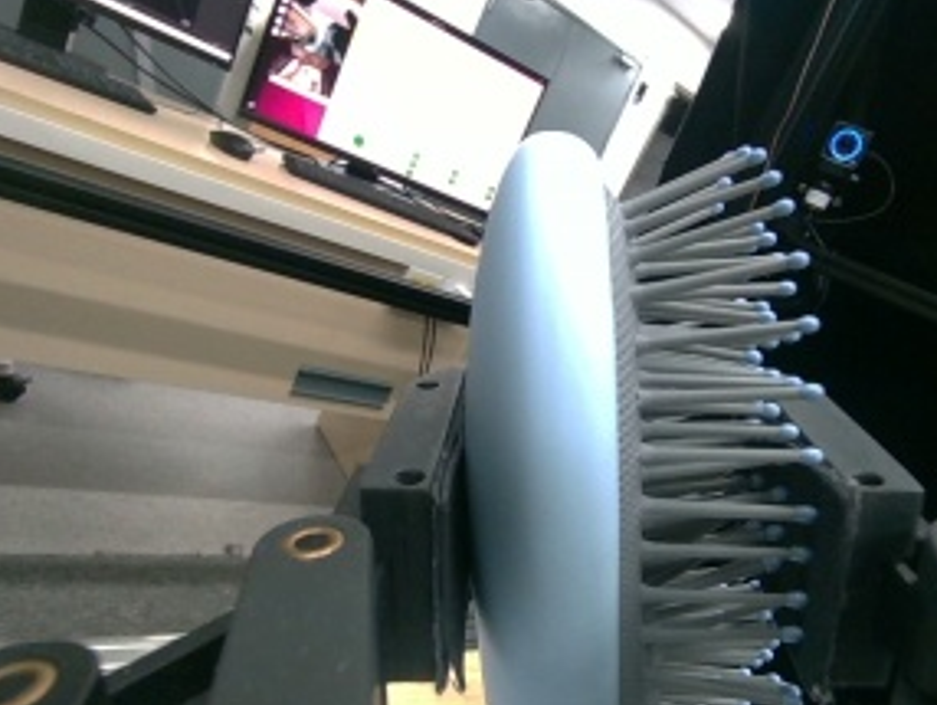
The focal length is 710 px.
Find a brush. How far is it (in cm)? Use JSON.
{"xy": [633, 441], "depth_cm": 8.4}
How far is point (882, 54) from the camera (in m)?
1.276
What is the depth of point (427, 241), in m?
1.414
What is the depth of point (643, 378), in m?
0.093
